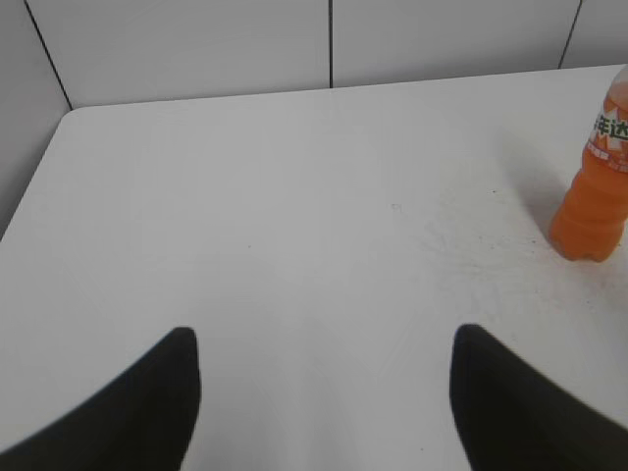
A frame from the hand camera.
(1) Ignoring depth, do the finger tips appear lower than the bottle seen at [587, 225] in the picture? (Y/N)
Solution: Y
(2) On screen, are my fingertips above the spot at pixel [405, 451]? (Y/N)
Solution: Y
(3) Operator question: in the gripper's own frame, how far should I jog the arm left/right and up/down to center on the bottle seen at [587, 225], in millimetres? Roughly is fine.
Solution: right 247 / down 90
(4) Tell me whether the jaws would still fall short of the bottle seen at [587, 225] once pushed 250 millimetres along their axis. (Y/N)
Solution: Y
